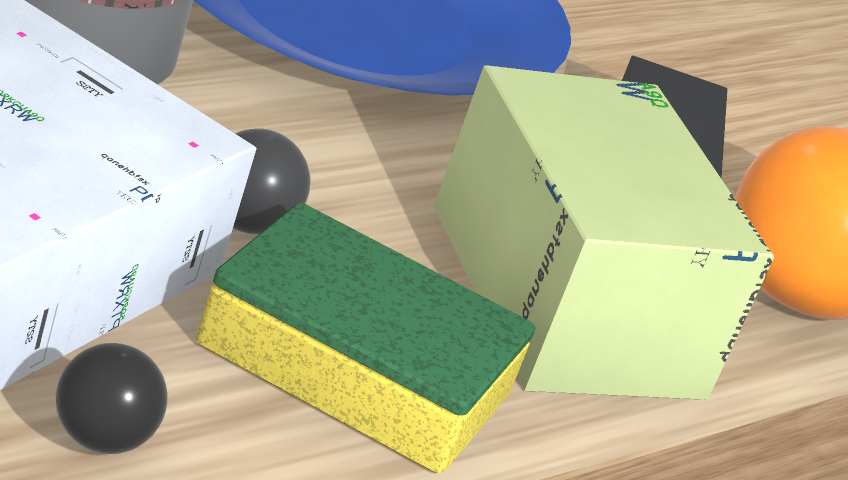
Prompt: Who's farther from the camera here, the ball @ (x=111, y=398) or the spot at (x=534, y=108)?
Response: The spot at (x=534, y=108) is further away.

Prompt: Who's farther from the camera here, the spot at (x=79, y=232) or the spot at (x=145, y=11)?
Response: The spot at (x=145, y=11) is further away.

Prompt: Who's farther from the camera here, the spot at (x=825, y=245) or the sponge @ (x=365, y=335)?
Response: The spot at (x=825, y=245) is further away.

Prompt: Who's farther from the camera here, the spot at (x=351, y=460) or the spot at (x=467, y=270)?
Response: The spot at (x=467, y=270) is further away.

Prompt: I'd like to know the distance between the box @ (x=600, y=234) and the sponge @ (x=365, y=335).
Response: Estimated: 93 mm.

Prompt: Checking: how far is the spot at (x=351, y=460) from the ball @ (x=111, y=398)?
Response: Roughly 95 mm in a straight line.

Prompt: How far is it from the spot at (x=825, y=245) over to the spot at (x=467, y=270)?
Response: It's about 141 mm.

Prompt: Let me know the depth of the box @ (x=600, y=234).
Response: Close to 750 mm.

